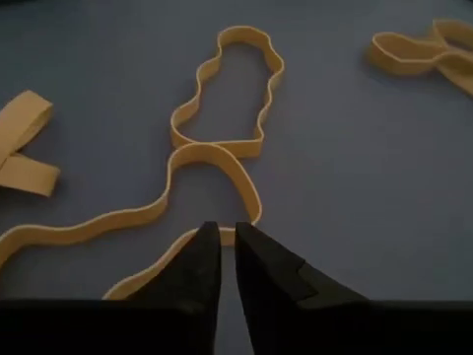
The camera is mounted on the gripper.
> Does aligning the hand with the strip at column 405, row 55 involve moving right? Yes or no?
yes
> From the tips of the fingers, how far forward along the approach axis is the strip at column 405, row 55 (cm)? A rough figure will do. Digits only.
22
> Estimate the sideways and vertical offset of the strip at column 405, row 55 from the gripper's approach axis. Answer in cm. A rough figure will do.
right: 18, up: 6
